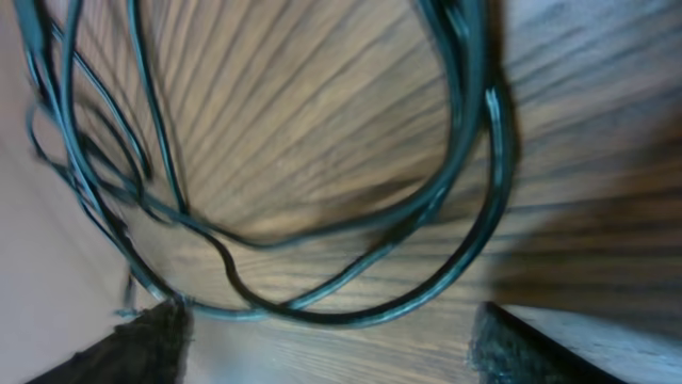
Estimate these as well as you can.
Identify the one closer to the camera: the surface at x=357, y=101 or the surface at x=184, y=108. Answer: the surface at x=357, y=101
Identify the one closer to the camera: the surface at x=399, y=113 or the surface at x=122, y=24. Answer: the surface at x=399, y=113
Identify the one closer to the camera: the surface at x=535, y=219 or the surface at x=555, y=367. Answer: the surface at x=555, y=367
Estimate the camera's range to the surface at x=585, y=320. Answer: 8.6 centimeters
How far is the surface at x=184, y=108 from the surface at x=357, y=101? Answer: 10.4 centimeters
